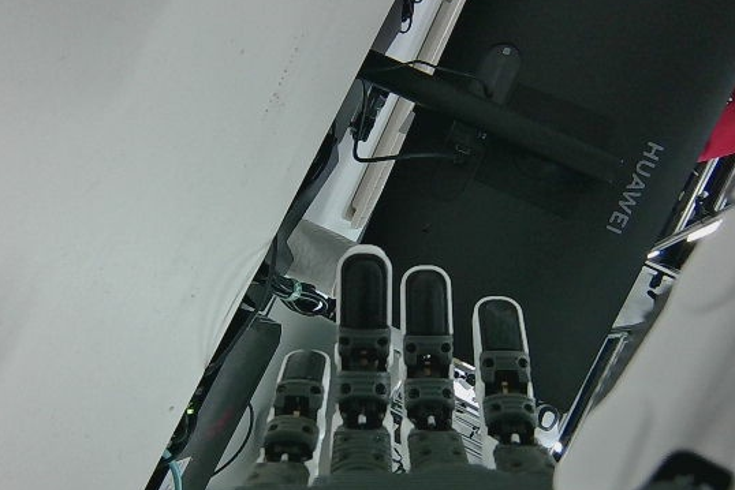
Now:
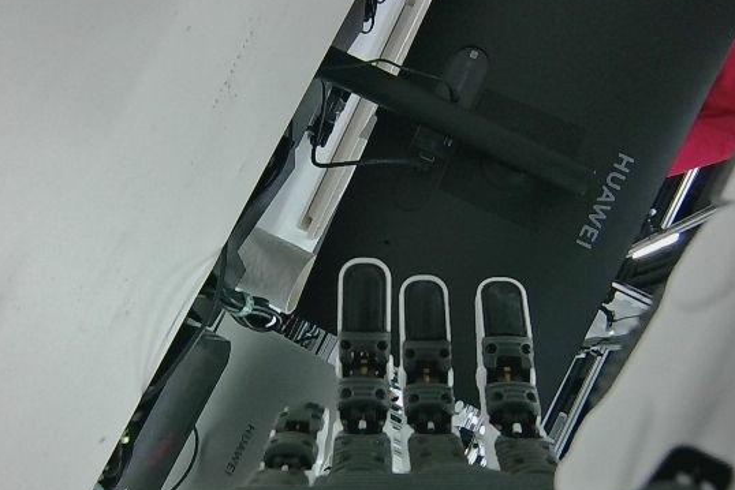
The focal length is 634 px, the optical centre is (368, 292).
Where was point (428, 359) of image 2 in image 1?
moved
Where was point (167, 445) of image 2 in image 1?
[225, 419]
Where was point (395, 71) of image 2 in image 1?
[430, 71]
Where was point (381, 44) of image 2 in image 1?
[419, 42]
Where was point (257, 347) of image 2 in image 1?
[305, 330]
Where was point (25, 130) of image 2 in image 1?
[115, 147]
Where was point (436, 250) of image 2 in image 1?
[472, 237]
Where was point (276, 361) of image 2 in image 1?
[323, 343]
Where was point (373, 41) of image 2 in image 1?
[411, 40]
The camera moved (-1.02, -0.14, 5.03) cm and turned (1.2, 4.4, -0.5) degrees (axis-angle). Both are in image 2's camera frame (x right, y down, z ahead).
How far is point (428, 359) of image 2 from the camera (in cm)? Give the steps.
In image 1: it moved, so can't triangulate
Depth by eye: about 21.9 cm
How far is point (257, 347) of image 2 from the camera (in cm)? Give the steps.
In image 1: (305, 330)
Lens distortion: small
With the camera's turn undone = (305, 330) rotated by (-1.2, -4.4, 0.5) degrees = (255, 343)
Shift in y = 343 - 347 = -4 px, too small to triangulate
Depth by eye: about 81.6 cm
